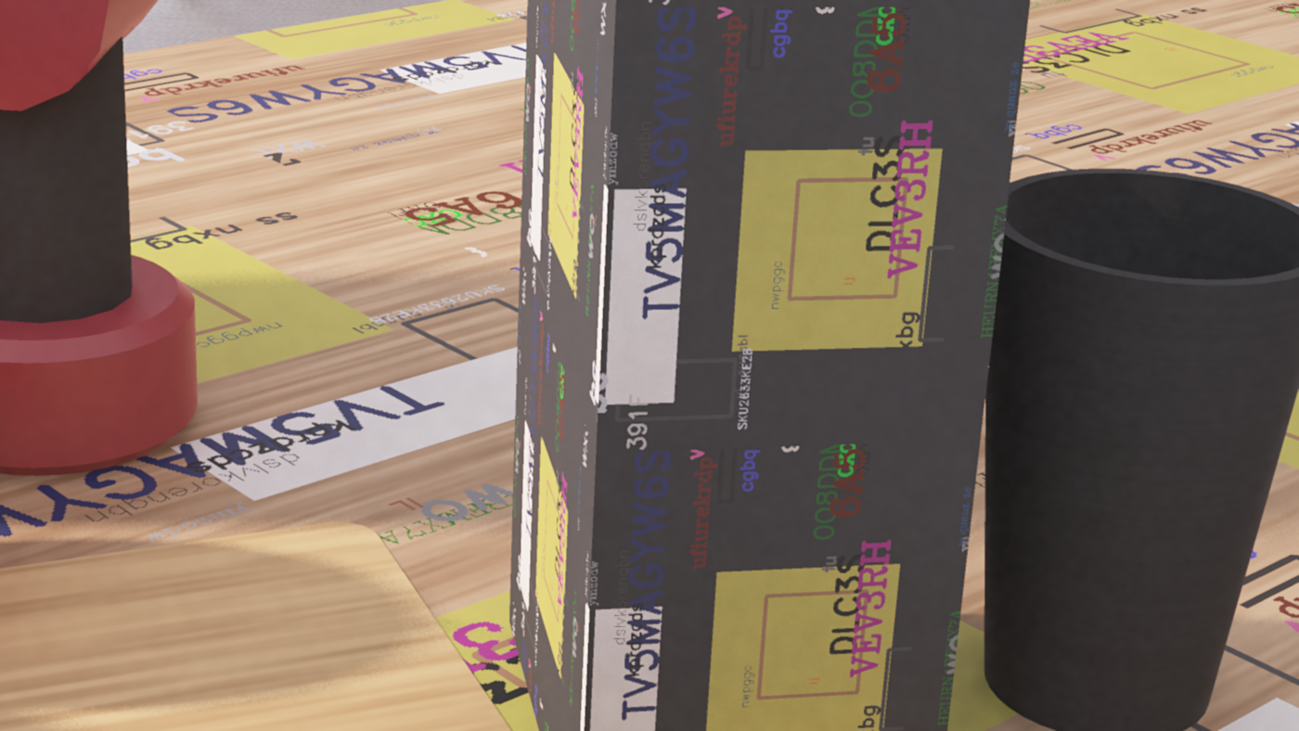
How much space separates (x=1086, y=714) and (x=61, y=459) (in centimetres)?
24.8

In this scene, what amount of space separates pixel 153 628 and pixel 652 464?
0.505 feet

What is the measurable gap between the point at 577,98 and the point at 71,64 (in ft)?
0.568

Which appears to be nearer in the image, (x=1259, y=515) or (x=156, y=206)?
(x=1259, y=515)

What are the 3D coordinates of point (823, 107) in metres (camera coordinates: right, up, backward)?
(0.028, 0.041, -0.379)

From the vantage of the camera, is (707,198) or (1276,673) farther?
(1276,673)

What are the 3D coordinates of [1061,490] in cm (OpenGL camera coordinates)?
(8.0, -2.4, -46.0)

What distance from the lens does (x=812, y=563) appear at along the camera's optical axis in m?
0.412

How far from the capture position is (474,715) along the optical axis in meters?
0.478

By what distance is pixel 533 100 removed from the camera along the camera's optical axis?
0.454 meters

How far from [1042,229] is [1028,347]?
0.141 feet

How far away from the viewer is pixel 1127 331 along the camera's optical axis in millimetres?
438

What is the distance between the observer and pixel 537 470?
46.3 centimetres

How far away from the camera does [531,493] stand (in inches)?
18.63

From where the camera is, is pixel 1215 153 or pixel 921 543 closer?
pixel 921 543

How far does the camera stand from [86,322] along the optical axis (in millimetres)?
567

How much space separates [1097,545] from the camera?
1.512ft
